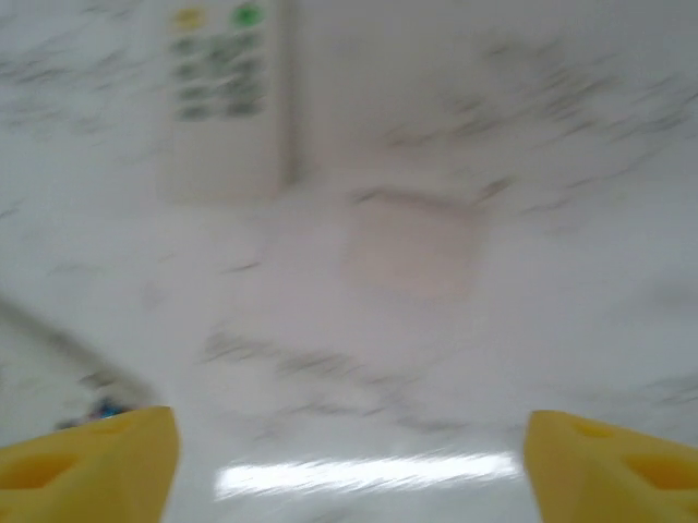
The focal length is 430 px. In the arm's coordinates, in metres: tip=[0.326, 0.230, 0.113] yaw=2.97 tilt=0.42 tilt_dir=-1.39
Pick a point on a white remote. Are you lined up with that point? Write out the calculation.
White remote: pixel (229, 46)
Spot straight below the gripper: (386, 337)
Gap right in the picture ≈ -0.065 m
Gap up in the picture ≈ 0.124 m
Picture right, in the arm's axes = (cos(yaw), sin(yaw)) = (cos(2.97), sin(2.97)) = (-0.985, 0.171)
Picture up, in the arm's axes = (-sin(yaw), cos(yaw)) = (-0.171, -0.985)
Move = gap right * picture right + gap up * picture up = -0.065 * (-0.985, 0.171) + 0.124 * (-0.171, -0.985) = (0.043, -0.133) m
Target = tip + move = (0.326, 0.230) + (0.043, -0.133) = (0.369, 0.097) m
Distance to move = sqrt(0.043^2 + (-0.133)^2) = 0.140 m
Lined up (within 0.02 m)? 0.140 >= 0.02, so no
